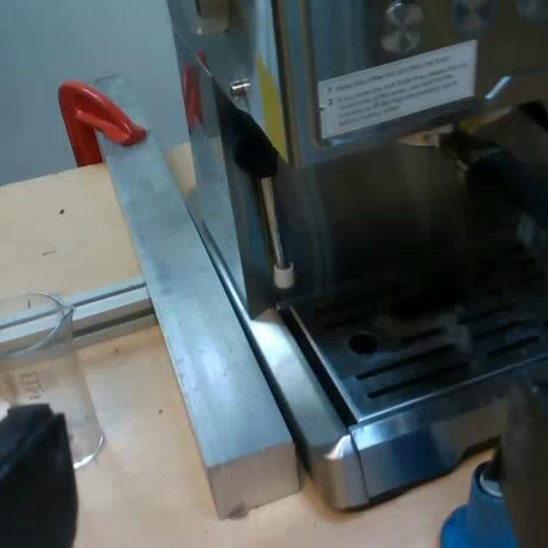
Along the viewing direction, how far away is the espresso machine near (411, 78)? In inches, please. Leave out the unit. 11.7
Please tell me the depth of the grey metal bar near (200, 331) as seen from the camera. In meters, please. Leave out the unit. 0.489
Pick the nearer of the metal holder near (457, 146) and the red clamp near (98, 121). metal holder
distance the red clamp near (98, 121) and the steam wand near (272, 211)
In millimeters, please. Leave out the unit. 363
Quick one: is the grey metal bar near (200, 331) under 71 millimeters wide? yes
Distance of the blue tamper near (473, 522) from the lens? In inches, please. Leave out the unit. 14.7
